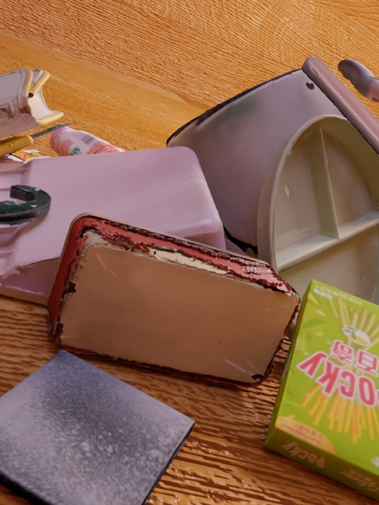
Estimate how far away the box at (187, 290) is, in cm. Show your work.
Edge pixels: (56, 274), (284, 336)
Physical size ≈ 16.7 cm
Size in pixels = √((284 - 56)² + (336 - 274)²) = 236 px
Focal length ≈ 640 px
Depth = focal length × physical size / size in pixels = 640 × 16.7 / 236 = 45.3 cm
